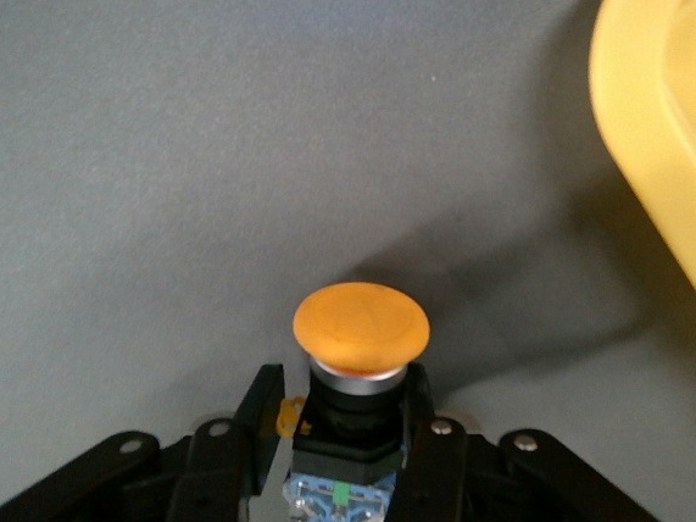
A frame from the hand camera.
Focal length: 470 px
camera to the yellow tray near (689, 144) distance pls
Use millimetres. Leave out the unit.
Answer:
104
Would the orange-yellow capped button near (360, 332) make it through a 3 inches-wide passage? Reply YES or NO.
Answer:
YES
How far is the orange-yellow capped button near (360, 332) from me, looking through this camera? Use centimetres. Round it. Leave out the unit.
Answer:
12
